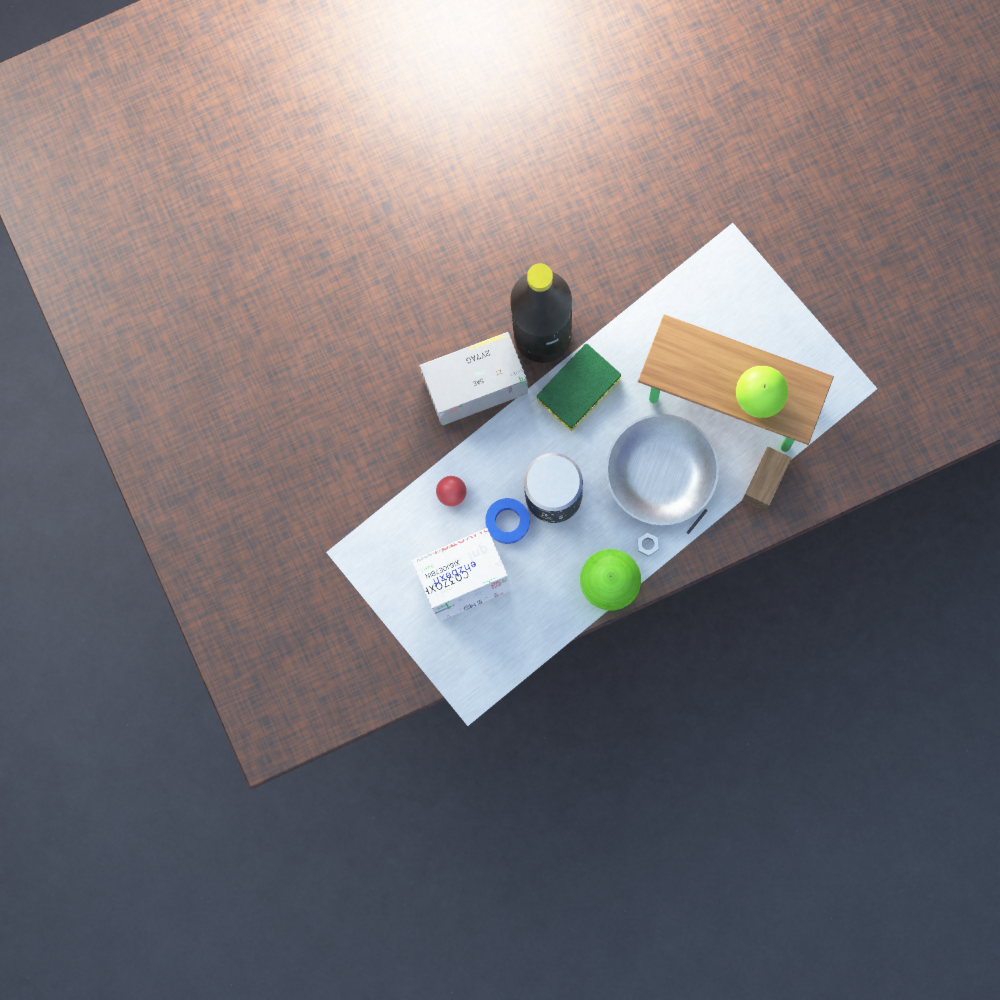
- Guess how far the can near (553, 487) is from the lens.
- 272 cm.
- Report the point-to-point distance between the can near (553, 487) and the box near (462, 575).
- 17 cm.
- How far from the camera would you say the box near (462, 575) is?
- 266 cm.
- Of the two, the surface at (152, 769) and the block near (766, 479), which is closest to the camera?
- The block near (766, 479).
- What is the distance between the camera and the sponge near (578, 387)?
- 283 cm.
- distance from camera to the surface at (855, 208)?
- 288 cm.
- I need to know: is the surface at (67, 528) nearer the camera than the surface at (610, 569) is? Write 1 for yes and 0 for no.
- 0
